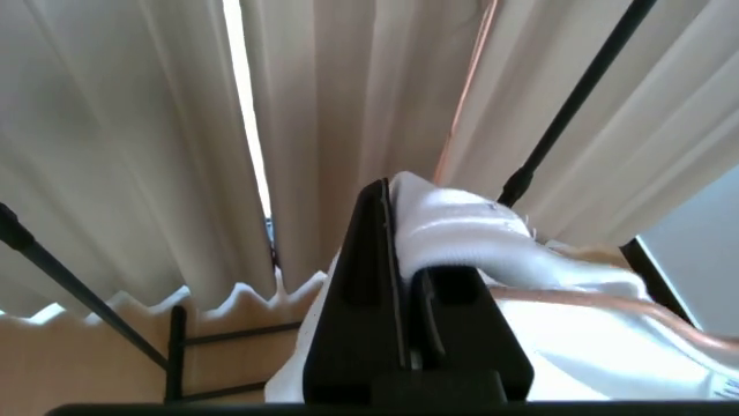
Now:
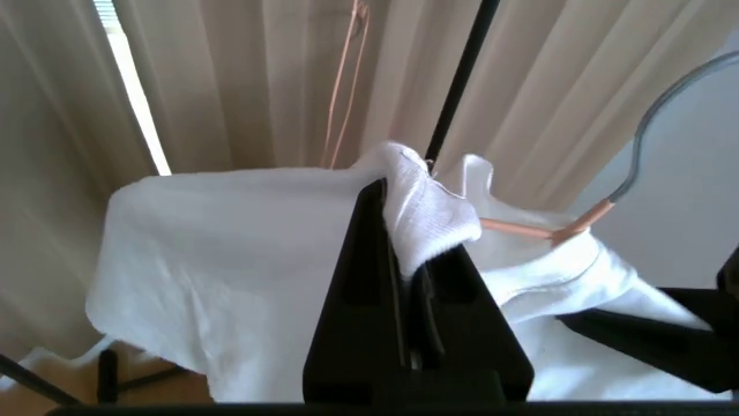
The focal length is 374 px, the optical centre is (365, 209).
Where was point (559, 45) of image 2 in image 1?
[697, 39]
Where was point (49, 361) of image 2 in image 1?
[130, 304]
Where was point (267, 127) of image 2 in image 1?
[360, 108]
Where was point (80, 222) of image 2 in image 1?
[172, 184]
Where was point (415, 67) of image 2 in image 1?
[522, 55]
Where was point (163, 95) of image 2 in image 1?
[267, 67]
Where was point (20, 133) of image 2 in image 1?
[134, 96]
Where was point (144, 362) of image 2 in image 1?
[211, 320]
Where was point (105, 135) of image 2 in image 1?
[207, 103]
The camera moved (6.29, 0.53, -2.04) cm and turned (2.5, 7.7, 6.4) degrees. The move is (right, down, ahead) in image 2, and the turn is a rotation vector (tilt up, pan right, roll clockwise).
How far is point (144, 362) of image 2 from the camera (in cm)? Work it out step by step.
Same point in image 1: (211, 320)
Lens distortion: small
Corrected for the turn = (211, 320) rotated by (-2.5, -7.7, -6.4) degrees = (161, 367)
Parallax in x = 161 - 144 = 17 px
Pixels from centre = 161 - 365 = -204 px
Depth = (focal length * move right - pixels from centre * move ahead) / parallax = (374 * 6.29 - (-204) * (-2.04)) / 17 = (2352.46 - 416.16) / 17 = 1936.3 / 17 = 113.9 cm
